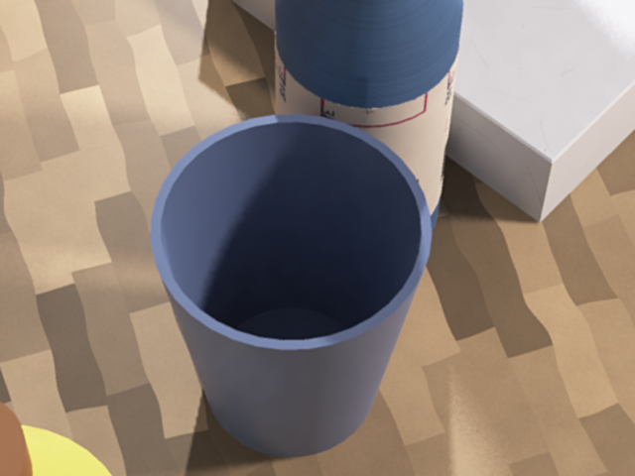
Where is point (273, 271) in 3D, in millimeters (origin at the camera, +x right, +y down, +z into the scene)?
(-15, 11, 601)

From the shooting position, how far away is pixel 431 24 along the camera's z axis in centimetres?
53.7

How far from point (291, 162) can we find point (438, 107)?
0.164ft

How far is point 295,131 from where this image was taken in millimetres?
551

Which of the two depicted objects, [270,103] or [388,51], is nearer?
[388,51]

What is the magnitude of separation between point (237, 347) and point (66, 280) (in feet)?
0.438

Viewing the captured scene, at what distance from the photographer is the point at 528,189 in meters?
0.632

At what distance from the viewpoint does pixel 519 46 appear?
637 millimetres

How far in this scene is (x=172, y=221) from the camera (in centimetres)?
54.0

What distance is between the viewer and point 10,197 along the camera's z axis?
2.116ft

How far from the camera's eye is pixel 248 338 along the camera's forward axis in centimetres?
50.6

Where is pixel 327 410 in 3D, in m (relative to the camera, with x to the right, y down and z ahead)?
(0.003, 0.053, 0.555)

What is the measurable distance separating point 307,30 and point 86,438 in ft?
0.518

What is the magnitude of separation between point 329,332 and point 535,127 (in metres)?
0.100

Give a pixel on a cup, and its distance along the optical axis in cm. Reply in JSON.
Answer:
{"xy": [291, 271], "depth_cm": 60.2}

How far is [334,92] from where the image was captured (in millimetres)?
547

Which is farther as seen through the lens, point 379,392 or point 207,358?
point 379,392

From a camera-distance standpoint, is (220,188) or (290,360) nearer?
(290,360)
